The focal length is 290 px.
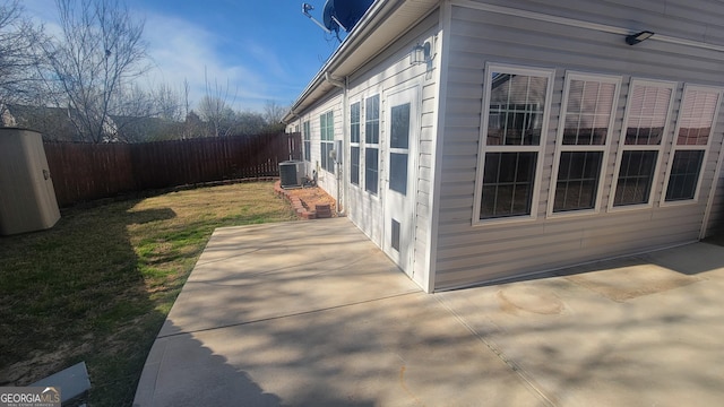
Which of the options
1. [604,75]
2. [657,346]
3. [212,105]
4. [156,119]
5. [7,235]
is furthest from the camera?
[212,105]

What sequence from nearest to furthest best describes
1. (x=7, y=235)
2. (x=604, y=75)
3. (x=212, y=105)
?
(x=604, y=75) < (x=7, y=235) < (x=212, y=105)

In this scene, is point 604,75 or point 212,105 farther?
point 212,105

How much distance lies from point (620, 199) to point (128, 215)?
977cm

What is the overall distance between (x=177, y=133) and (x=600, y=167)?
2495cm

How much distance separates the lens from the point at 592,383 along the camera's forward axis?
79.6 inches

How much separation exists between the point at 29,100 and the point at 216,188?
698cm

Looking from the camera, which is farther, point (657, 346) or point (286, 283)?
point (286, 283)

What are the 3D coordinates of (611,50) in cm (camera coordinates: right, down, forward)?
(292, -179, 338)

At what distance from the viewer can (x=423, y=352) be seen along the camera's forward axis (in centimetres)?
233

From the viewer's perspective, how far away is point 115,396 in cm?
192

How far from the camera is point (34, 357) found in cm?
234

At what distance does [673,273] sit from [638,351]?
85.9 inches

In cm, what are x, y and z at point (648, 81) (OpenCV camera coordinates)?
(361, -153, 363)

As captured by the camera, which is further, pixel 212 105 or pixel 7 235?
pixel 212 105

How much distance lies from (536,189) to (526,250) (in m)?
0.76

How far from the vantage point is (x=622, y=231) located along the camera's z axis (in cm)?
407

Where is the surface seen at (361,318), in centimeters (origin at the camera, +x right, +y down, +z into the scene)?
(-1, 111, 279)

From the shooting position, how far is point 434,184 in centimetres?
296

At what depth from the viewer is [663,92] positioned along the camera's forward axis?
12.4ft

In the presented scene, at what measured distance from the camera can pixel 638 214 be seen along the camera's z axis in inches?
161

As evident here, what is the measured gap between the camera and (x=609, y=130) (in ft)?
11.8

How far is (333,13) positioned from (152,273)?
242 inches
